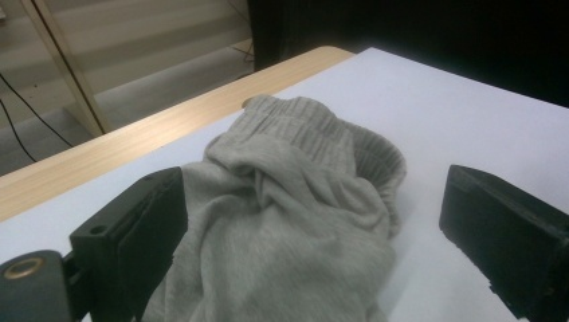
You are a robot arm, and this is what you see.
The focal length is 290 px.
| depth at the cloth at 295,227 | 15.7 cm |
| depth to point 142,55 | 130.3 cm |
| measured depth of point 125,200 | 7.0 cm |
